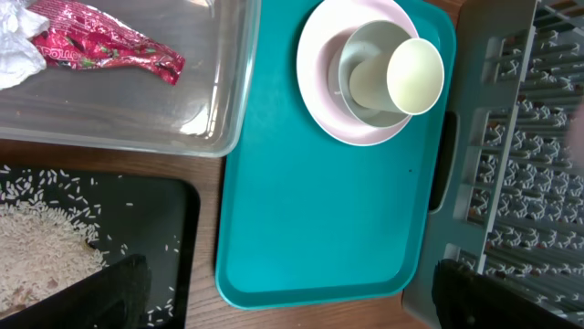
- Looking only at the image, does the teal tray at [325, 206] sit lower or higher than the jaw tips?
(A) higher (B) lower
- (A) higher
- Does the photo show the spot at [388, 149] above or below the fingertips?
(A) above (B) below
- (A) above
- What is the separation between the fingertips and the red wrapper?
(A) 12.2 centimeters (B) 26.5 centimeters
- (B) 26.5 centimeters
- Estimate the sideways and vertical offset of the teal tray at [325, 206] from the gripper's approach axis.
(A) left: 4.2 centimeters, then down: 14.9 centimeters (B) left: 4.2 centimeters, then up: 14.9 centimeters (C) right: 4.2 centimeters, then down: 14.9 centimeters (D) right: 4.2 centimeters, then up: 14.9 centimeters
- (C) right: 4.2 centimeters, then down: 14.9 centimeters
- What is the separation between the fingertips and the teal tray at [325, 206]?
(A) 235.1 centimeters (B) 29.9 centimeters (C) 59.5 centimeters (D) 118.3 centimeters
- (B) 29.9 centimeters
